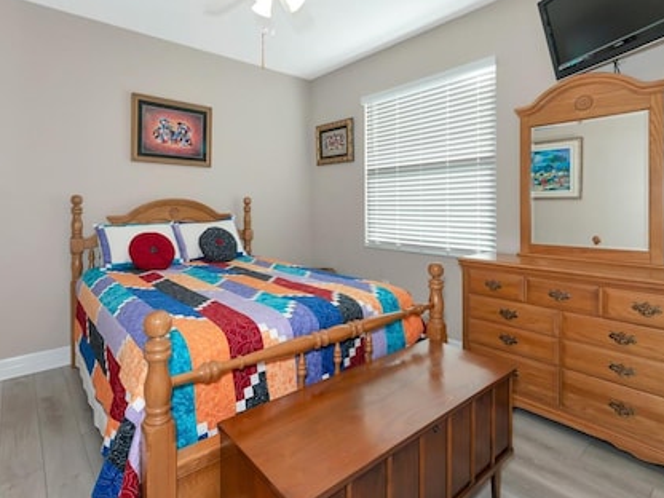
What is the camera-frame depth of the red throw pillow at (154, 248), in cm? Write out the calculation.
Edges: (128, 251), (175, 251)
Actual size across the line of sight: about 34.3 cm
Size in pixels = 175 - 128 = 47 px
Focal length: about 380 px
Depth = focal length * actual size / size in pixels = 380 * 34.3 / 47 = 277.3 cm
